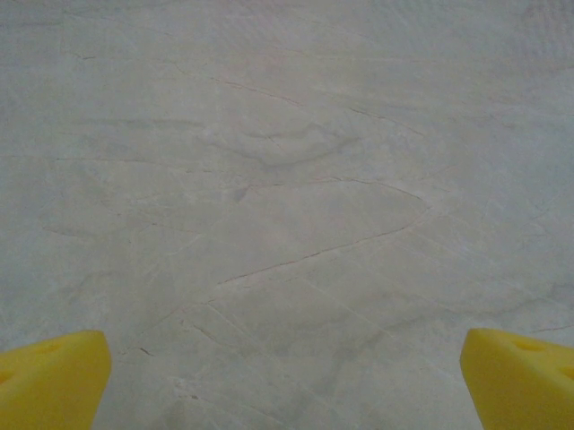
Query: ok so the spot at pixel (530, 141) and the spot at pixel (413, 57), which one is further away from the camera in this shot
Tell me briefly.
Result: The spot at pixel (413, 57) is deeper.
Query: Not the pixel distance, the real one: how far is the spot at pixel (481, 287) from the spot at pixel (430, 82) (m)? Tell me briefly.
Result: About 0.164 m apart.
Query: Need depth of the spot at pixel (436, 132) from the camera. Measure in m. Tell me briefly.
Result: The depth is 0.227 m.
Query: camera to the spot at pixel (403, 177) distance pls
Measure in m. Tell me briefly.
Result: I'd say 0.203 m.
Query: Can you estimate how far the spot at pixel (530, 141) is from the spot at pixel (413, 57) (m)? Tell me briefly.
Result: About 0.110 m apart.
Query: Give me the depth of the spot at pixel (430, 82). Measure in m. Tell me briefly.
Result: Around 0.260 m.
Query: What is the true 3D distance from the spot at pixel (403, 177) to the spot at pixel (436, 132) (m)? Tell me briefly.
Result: It comes to 0.051 m.
